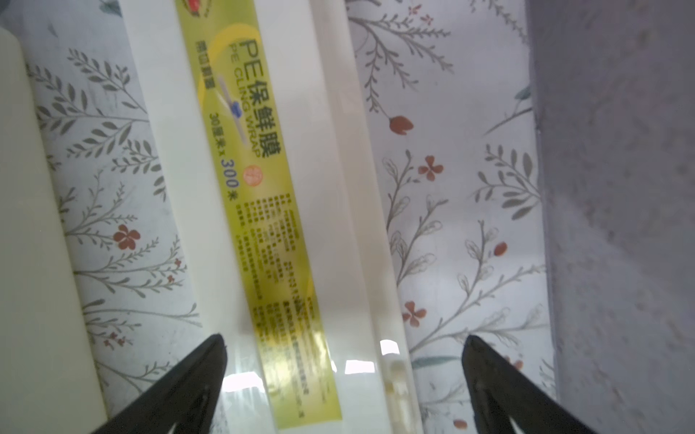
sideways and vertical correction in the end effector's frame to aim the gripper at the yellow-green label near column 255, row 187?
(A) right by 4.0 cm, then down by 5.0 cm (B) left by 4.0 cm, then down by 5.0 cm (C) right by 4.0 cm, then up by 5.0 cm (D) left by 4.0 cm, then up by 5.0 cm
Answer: (D)
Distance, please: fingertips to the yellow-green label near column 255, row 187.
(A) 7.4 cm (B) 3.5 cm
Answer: (A)
